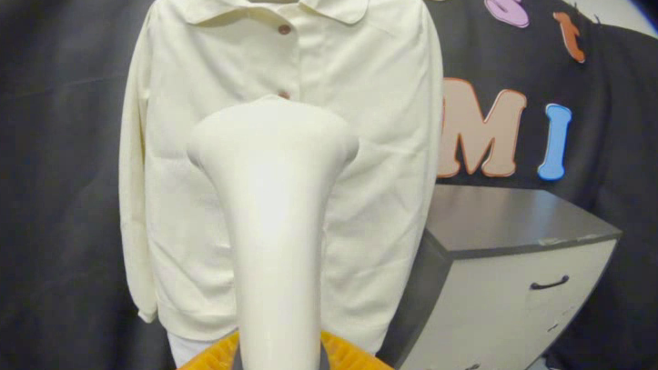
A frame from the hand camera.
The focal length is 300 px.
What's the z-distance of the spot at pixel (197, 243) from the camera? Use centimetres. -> 34.3 centimeters
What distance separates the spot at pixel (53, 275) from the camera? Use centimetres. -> 32.6 centimeters
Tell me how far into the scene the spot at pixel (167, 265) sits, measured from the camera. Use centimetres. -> 34.2 centimeters
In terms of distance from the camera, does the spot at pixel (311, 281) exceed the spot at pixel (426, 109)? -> no
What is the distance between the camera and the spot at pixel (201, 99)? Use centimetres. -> 32.1 centimeters
